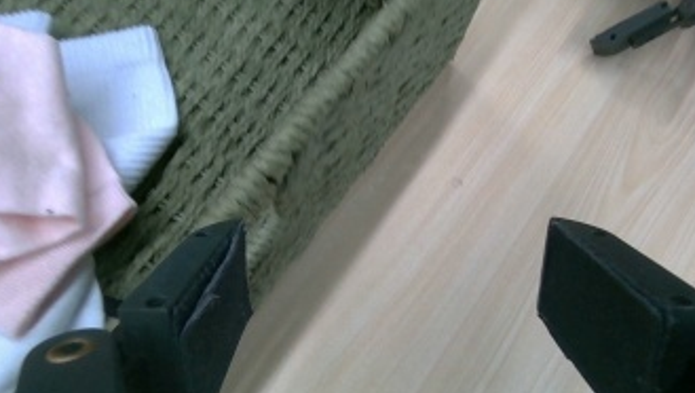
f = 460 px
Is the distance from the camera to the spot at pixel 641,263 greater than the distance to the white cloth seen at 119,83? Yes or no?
No

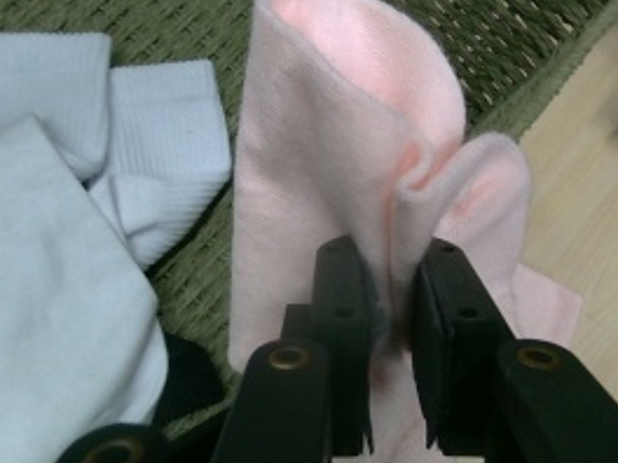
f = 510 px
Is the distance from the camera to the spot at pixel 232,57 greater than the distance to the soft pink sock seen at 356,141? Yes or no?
Yes

